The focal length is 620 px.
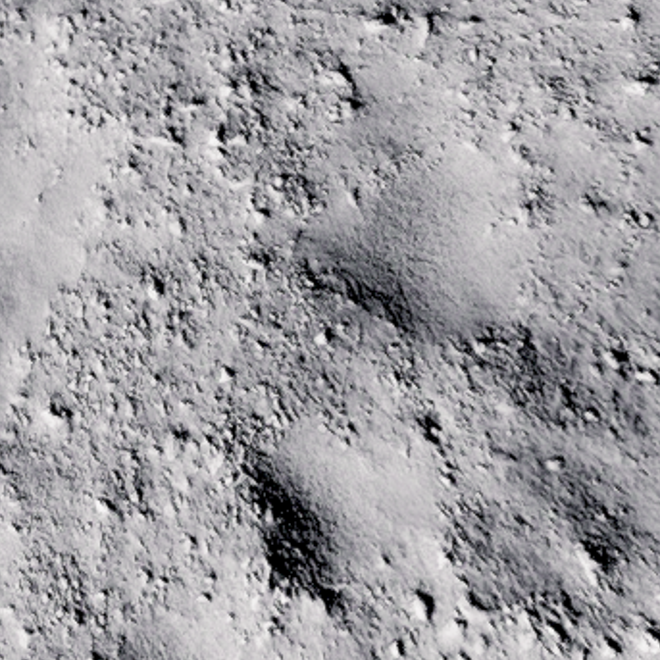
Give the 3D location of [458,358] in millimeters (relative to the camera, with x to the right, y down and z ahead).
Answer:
(563, 124, 2754)

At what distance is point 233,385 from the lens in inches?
117

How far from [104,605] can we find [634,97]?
3.41 m

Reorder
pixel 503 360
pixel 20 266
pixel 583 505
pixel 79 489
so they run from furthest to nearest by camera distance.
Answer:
pixel 20 266
pixel 79 489
pixel 503 360
pixel 583 505

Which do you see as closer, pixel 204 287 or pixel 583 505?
pixel 583 505

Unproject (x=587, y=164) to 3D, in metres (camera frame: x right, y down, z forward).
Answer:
(1.16, -0.75, 2.82)

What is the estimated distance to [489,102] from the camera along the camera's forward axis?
300 cm

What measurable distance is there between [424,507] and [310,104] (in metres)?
2.10

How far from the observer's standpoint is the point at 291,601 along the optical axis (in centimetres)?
268

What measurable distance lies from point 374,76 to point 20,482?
2828mm

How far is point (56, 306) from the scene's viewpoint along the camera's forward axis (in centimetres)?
337

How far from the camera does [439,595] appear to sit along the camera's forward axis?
2.55m

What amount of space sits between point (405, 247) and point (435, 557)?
4.52 feet

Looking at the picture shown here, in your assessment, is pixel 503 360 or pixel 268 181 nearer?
pixel 503 360

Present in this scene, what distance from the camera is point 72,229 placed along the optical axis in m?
3.46

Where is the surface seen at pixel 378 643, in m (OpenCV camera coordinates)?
(0.19, 1.28, 2.56)

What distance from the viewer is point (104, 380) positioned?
3.18 metres

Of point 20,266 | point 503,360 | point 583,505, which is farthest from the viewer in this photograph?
point 20,266

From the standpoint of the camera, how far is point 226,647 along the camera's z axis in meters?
2.71

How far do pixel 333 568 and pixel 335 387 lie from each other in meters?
0.78

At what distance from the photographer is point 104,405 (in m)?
3.15

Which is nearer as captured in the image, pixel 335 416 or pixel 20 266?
pixel 335 416

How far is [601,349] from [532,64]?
1423mm
